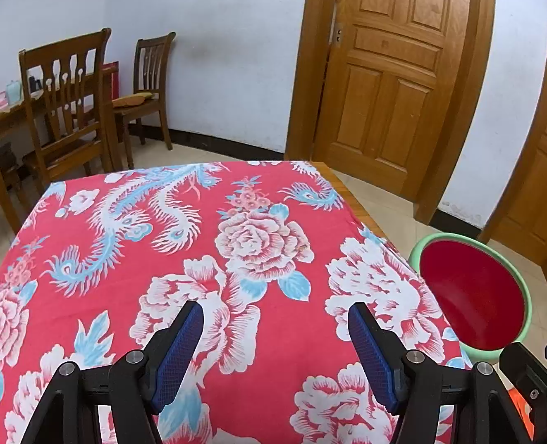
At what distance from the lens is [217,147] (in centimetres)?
175.9

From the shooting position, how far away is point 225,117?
1610 millimetres

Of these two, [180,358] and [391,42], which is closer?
[180,358]

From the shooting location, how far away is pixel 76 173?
1465 millimetres

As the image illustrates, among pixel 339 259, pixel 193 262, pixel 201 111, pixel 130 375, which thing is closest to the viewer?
pixel 130 375

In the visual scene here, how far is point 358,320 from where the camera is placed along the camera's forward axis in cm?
10.0

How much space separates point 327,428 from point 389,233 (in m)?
1.245

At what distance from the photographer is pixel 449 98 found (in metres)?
1.079

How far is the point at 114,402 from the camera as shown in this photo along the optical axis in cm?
4.8

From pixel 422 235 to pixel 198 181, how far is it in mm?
1296

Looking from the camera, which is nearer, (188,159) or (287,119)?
(287,119)

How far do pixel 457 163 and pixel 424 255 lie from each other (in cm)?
108.1

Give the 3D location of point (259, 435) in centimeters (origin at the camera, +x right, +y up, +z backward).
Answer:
(-1.1, -15.3, -13.5)

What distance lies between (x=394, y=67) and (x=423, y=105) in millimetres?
285

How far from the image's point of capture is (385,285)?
0.857 ft

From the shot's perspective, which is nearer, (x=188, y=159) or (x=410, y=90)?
(x=410, y=90)

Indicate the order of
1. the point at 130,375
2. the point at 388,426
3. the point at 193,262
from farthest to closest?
1. the point at 193,262
2. the point at 388,426
3. the point at 130,375

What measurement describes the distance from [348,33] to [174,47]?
3.868ft

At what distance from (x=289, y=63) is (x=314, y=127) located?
0.485 metres

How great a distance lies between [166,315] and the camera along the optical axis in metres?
0.209

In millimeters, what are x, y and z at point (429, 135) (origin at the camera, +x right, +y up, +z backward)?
(929, 537, -1263)

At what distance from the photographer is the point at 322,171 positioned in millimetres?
473

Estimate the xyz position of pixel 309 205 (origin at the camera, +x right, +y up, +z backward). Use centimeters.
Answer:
(5.3, 2.5, -37.2)
